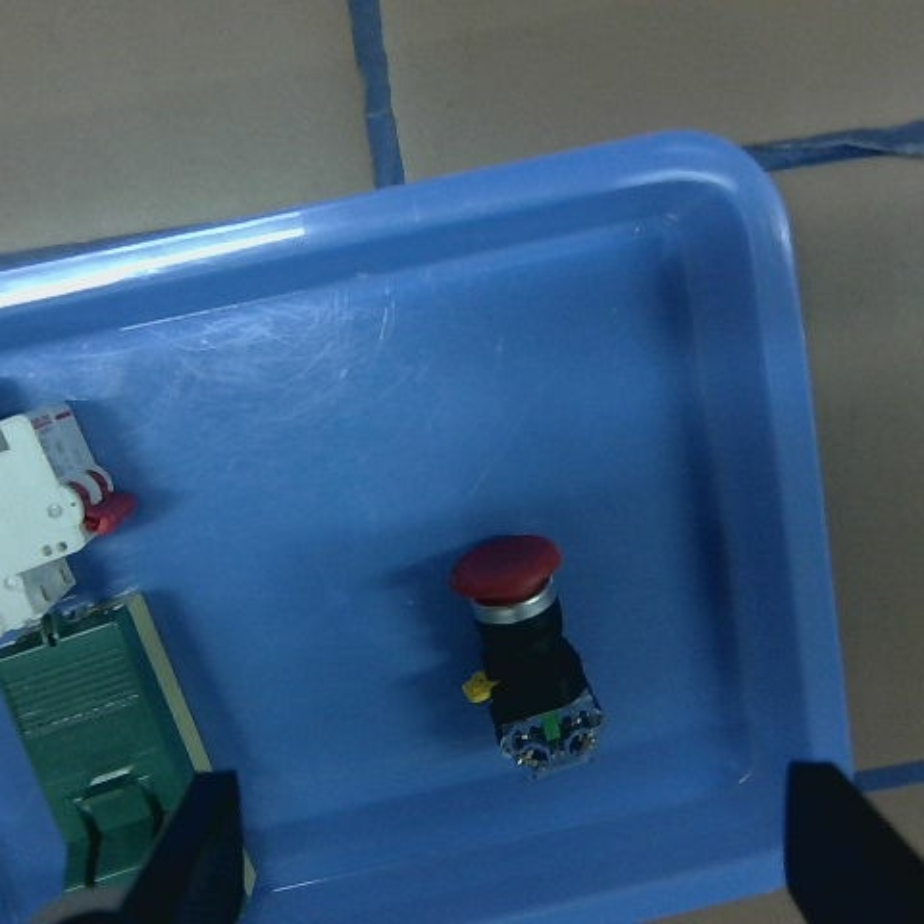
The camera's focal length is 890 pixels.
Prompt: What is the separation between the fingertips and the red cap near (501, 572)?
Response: 5.3 inches

